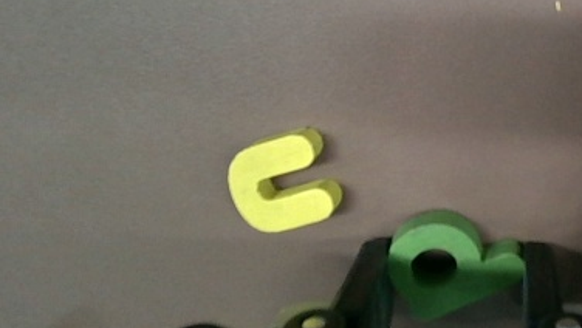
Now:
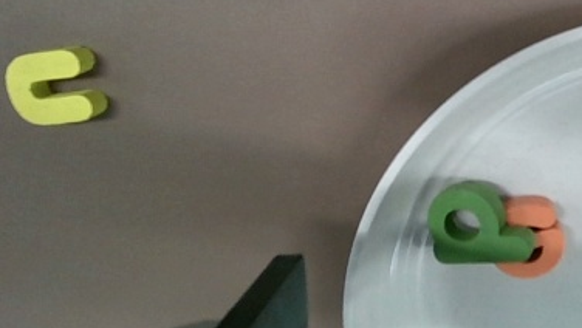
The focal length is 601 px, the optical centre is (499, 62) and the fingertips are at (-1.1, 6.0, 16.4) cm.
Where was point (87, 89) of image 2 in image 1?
[319, 180]
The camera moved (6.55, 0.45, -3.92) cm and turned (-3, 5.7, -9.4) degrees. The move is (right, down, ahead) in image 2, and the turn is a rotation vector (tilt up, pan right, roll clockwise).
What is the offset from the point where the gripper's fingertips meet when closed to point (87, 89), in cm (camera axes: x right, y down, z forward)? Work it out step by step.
Same point in image 1: (319, 180)
Lens distortion: small
Without the rotation = (319, 180) rotated by (3, -5.7, 9.4) degrees = (238, 115)
Disparity in x = 238 - 87 = 151 px
Pixels from centre = 238 - 499 = -261 px
Depth = (focal length * move right - pixels from centre * move ahead) / disparity = (601 * 6.55 - (-261) * (-3.92)) / 151 = (3936.55 - 1023.12) / 151 = 2913.43 / 151 = 19.3 cm
Right of the camera: about -13.4 cm
Down from the camera: about 0.9 cm
From the fingertips = (right, down, depth) - fingertips = (-13.4, 0.9, 19.3) - (-1.1, 6.0, 16.4) = (-12.3, -5.1, 2.9) cm
Would closing now pinch that exact spot? no
